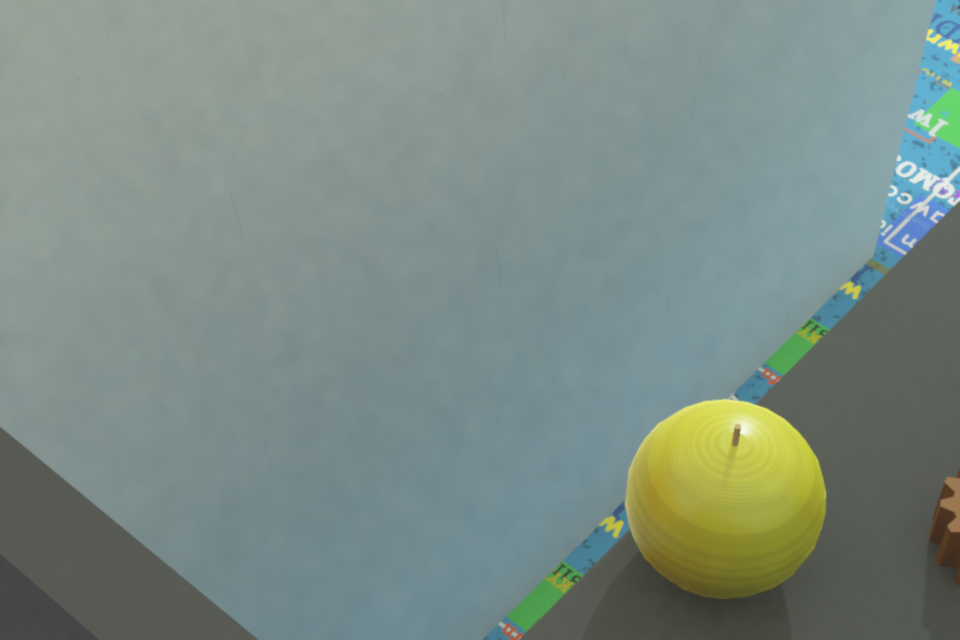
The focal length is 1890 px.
which nearer the point at (617, 469) or the point at (662, 485): The point at (662, 485).
camera range to the point at (138, 422): 107.2 cm.
the point at (265, 107) or the point at (631, 447) farther away: The point at (631, 447).
